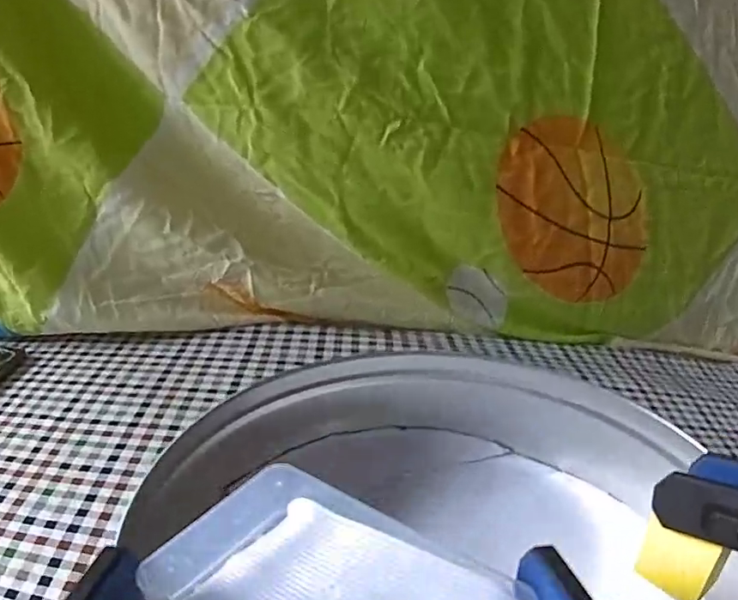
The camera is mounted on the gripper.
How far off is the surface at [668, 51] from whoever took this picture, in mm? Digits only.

367

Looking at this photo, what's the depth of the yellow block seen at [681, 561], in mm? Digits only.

141

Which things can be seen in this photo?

Patterned sheet, checkered cloth, round metal pan, clear plastic container, yellow block, gripper parts

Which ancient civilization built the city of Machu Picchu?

The Inca civilization built Machu Picchu.

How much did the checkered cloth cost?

Can't tell from the photo

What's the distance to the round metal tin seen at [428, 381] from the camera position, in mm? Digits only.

286

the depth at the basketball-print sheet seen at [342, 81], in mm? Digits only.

361

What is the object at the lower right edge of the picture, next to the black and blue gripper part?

It is a yellow block-like object.

